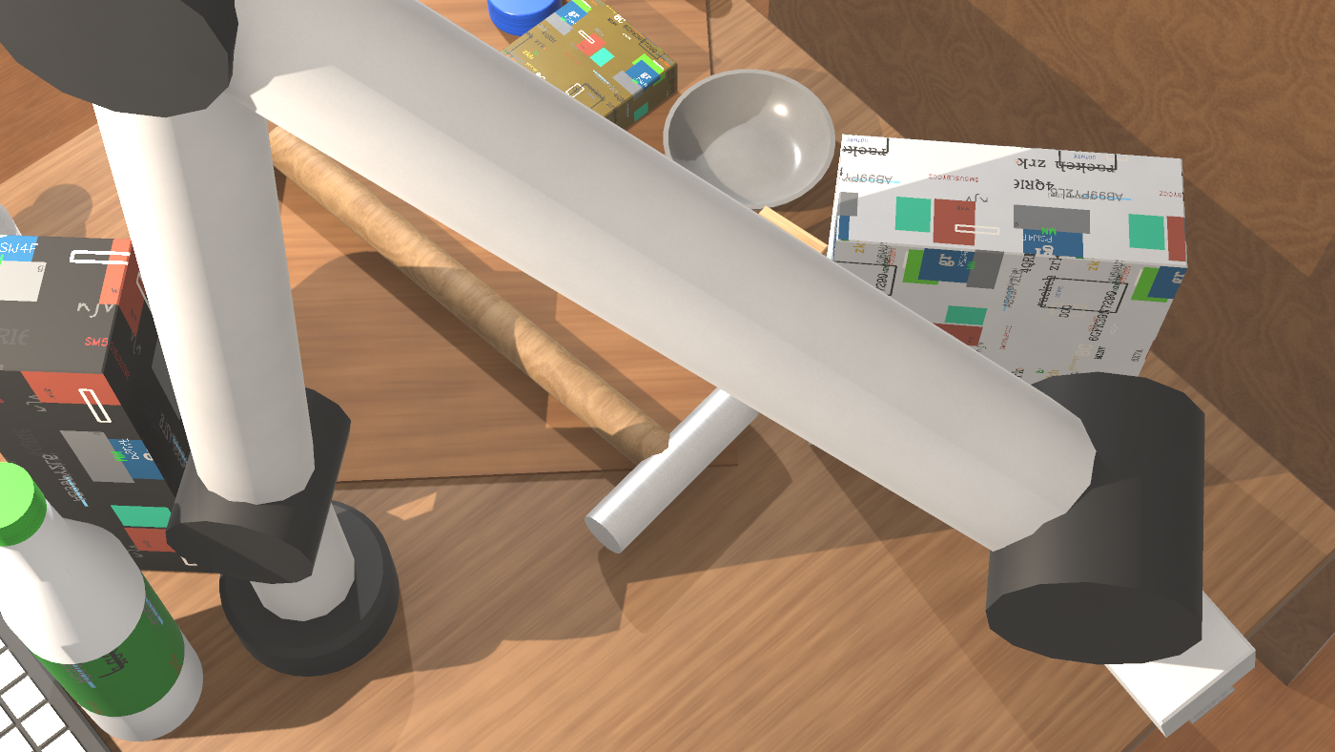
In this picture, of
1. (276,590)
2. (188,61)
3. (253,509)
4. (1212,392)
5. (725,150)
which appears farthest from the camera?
(1212,392)

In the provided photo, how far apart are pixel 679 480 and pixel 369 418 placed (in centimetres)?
18.0

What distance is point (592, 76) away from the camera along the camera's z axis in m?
1.086

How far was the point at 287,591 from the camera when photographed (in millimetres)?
880

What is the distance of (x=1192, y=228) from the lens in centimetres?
131.9

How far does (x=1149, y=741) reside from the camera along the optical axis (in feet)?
5.235

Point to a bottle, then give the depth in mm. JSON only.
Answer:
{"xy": [92, 616], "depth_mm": 798}

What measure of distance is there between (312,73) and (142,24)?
0.152 feet

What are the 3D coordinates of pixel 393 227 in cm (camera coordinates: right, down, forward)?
(-15.7, -8.5, 103.8)

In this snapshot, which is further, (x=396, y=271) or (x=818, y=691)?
(x=396, y=271)

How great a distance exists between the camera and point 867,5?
4.870 ft

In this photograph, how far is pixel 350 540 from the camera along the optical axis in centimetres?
93.7

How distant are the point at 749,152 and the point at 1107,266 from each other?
1.051 feet

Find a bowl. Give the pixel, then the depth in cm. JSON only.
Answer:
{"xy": [751, 135], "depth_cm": 109.3}

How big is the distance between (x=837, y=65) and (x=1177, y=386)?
64.4 cm

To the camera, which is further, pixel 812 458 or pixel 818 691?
pixel 812 458

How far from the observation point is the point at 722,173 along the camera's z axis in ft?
3.544

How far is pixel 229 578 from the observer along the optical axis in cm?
92.7

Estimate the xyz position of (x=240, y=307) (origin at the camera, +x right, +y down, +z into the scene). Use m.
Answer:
(-0.152, -0.024, 0.646)
